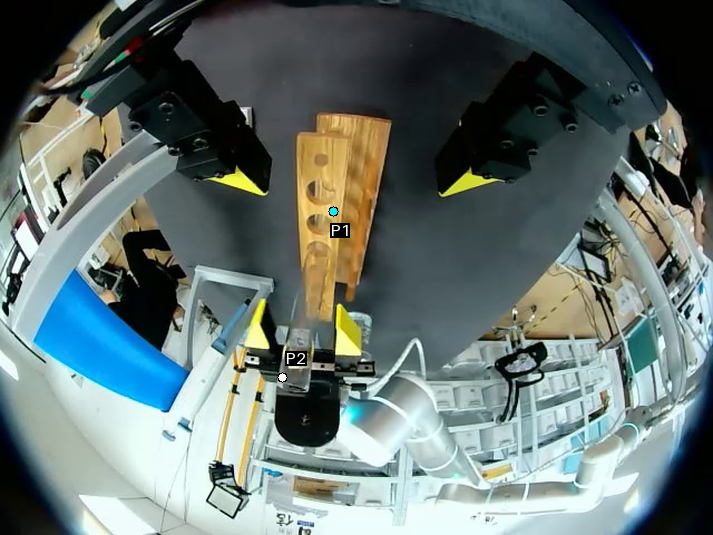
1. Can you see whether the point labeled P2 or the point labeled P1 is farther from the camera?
Between the point labeled P2 and the point labeled P1, the object deeper in the scene is the point labeled P1.
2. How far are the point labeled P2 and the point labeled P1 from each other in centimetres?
A straight line from the point labeled P2 to the point labeled P1 would be 12.5 cm long.
